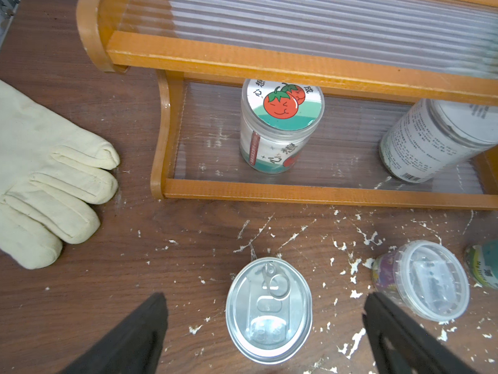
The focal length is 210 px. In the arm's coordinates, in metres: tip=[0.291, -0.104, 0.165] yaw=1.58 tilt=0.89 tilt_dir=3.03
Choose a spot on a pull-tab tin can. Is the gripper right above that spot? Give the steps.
Pull-tab tin can: pixel (268, 303)
Where the gripper would land: (247, 293)
Gap right in the picture ≈ 0.019 m
Gap up in the picture ≈ -0.006 m
Picture right, in the arm's axes = (cos(yaw), sin(yaw)) = (cos(1.58), sin(1.58)) = (-0.009, 1.000)
Picture up, in the arm's axes = (-sin(yaw), cos(yaw)) = (-1.000, -0.009)
Move = gap right × picture right + gap up × picture up = 0.019 × (-0.009, 1.000) + (-0.006) × (-1.000, -0.009) = (0.006, 0.019) m
New position = tip + move = (0.291, -0.104) + (0.006, 0.019) = (0.297, -0.085) m
Distance to move = √(0.006² + 0.019²) = 0.01992 m
Lined up (within 0.02 m)? 0.01992 < 0.02, so yes
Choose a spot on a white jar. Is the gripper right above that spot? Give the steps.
White jar: pixel (283, 108)
Where the gripper would land: (247, 293)
Gap right in the picture ≈ 0.026 m
Gap up in the picture ≈ 0.152 m
Picture right, in the arm's axes = (cos(yaw), sin(yaw)) = (cos(1.58), sin(1.58)) = (-0.009, 1.000)
Picture up, in the arm's axes = (-sin(yaw), cos(yaw)) = (-1.000, -0.009)
Move = gap right × picture right + gap up × picture up = 0.026 × (-0.009, 1.000) + 0.152 × (-1.000, -0.009) = (-0.152, 0.025) m
New position = tip + move = (0.291, -0.104) + (-0.152, 0.025) = (0.139, -0.079) m
Distance to move = √((-0.152)² + 0.025²) = 0.154 m
Lined up (within 0.02 m)? 0.154 ≥ 0.02, so no
